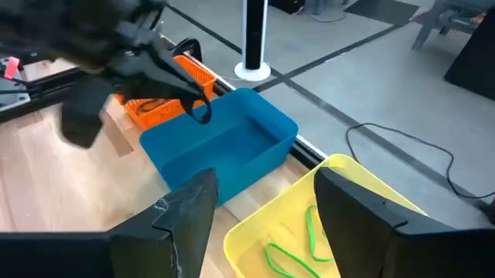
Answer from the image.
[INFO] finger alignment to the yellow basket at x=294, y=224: 4.8 cm to the right, 15.5 cm down
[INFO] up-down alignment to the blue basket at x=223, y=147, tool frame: 9.9 cm down
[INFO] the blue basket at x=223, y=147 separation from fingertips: 29.1 cm
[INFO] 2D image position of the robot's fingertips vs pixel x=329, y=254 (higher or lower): higher
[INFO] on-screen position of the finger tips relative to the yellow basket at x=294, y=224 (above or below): above
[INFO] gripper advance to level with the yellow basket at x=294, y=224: 15.7 cm
